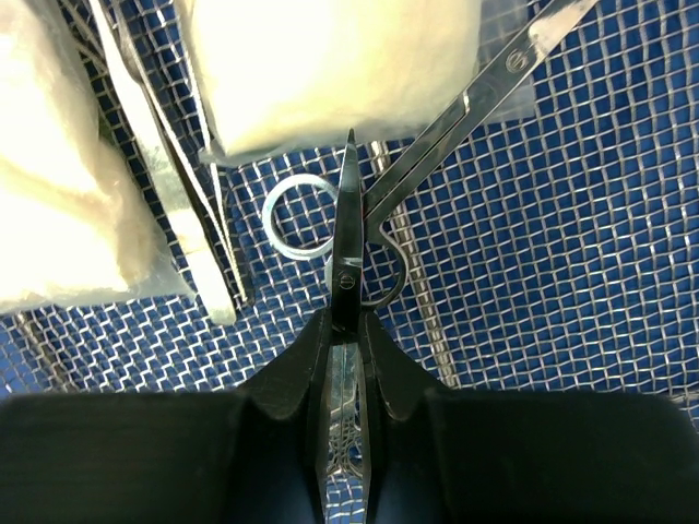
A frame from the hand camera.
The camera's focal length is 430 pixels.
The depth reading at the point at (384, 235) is 0.138 m.
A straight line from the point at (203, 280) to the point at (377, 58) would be 0.089 m long.
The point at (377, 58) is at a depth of 0.112 m.
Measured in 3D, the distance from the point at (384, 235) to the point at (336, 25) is 0.061 m.
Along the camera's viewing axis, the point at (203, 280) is 0.146 m out.
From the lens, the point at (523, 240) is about 0.138 m away.
